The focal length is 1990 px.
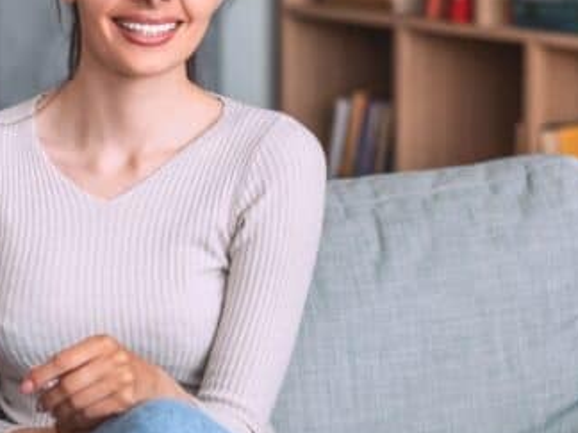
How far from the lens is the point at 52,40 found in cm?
404

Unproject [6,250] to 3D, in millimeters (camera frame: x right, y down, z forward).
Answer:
(-297, 35, 2075)

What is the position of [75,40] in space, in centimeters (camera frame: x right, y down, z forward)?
(-24, -20, 228)

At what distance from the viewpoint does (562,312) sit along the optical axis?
2302 millimetres

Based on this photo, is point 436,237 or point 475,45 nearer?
point 436,237

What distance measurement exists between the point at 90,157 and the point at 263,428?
0.36 metres

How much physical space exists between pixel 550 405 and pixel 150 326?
499 millimetres

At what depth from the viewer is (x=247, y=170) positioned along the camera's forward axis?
6.89ft

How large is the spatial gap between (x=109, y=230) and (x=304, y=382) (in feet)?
0.95

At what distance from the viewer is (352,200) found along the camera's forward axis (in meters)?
2.31

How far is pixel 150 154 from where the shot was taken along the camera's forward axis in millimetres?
2135

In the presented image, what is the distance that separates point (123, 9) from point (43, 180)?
7.9 inches

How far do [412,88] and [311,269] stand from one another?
2.06 meters

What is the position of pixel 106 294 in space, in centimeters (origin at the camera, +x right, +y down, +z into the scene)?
(-19, 8, 206)

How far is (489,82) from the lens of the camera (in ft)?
13.6

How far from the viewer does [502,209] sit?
7.61ft

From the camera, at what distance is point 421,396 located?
2.24 meters

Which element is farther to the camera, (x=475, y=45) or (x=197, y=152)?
(x=475, y=45)

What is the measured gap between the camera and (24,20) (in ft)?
13.1

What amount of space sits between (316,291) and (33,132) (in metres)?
0.36
